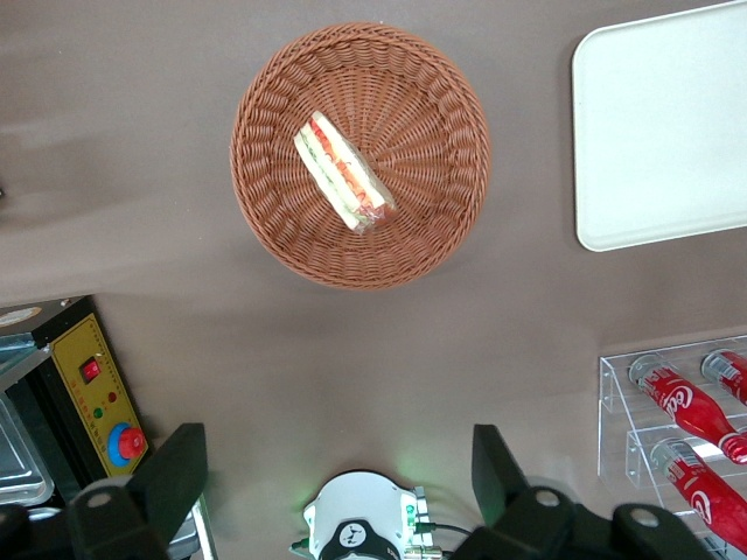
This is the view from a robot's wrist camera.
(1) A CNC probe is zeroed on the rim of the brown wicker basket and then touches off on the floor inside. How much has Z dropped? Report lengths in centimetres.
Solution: 4.6 cm
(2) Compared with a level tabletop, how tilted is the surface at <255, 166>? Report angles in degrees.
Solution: 62 degrees
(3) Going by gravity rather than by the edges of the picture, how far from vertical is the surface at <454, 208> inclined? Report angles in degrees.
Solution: 31 degrees
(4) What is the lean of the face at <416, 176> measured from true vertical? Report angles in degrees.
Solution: 89 degrees
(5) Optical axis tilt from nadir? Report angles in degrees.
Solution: 20 degrees
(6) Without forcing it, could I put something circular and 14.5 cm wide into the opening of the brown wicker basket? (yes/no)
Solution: yes
